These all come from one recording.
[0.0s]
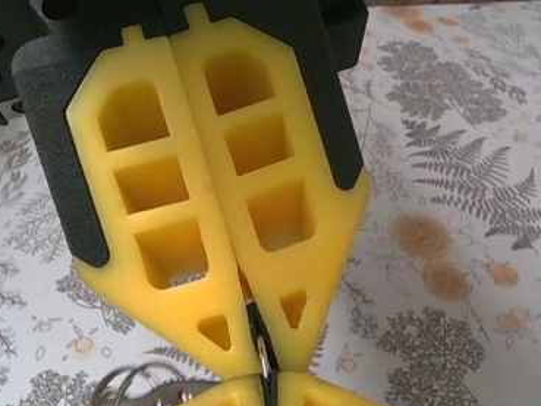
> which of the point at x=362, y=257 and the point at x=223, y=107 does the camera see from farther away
The point at x=362, y=257.
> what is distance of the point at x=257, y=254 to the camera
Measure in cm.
9.8 cm.
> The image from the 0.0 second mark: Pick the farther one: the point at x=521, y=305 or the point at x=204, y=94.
The point at x=521, y=305.
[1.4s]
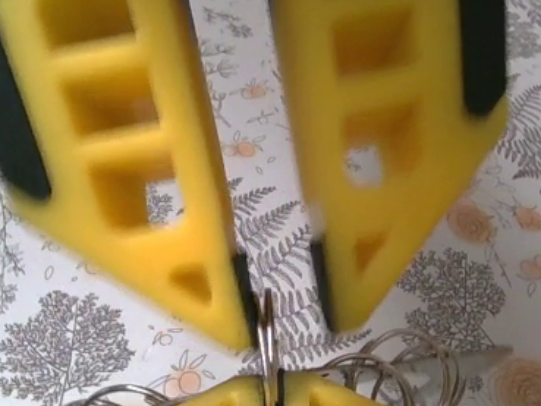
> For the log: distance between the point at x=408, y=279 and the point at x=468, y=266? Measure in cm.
3.8 cm.
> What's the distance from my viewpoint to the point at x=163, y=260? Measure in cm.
7.5 cm.
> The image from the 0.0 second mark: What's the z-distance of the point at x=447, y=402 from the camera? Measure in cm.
29.9 cm.
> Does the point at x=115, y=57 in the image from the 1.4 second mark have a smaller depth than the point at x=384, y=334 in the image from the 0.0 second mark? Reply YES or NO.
YES.
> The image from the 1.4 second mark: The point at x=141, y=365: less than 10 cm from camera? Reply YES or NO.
NO.
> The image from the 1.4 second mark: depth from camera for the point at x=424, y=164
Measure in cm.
7.4 cm.
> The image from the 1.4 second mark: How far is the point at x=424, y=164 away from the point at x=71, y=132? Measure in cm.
4.5 cm.
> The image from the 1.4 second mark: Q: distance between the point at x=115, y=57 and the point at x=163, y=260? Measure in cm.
2.6 cm.
